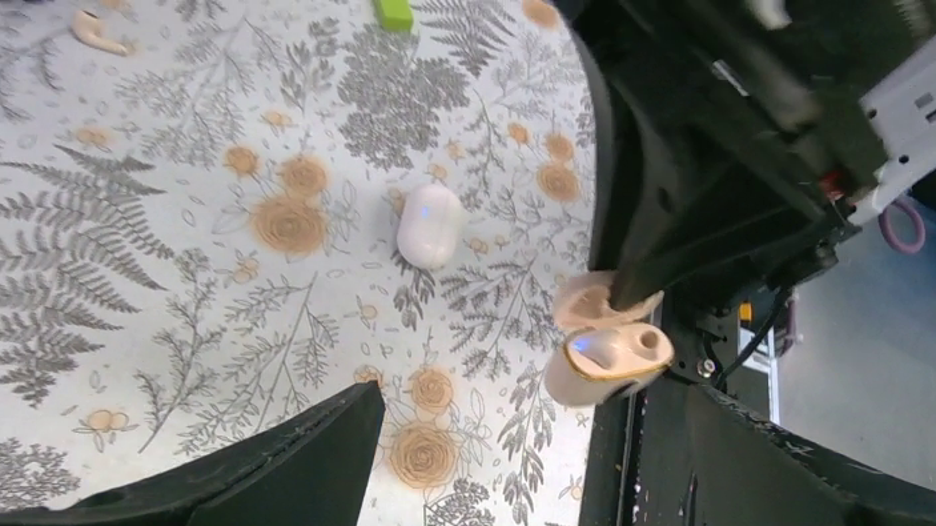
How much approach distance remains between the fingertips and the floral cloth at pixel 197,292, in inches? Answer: Around 5.7 inches
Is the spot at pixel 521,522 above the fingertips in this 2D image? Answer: No
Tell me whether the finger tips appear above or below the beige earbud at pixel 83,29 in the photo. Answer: Below
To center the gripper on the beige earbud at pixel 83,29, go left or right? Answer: Left
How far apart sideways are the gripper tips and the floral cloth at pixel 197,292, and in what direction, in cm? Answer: Left: 19.6 centimeters
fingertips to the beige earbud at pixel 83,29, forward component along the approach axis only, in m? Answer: Around 0.303 meters
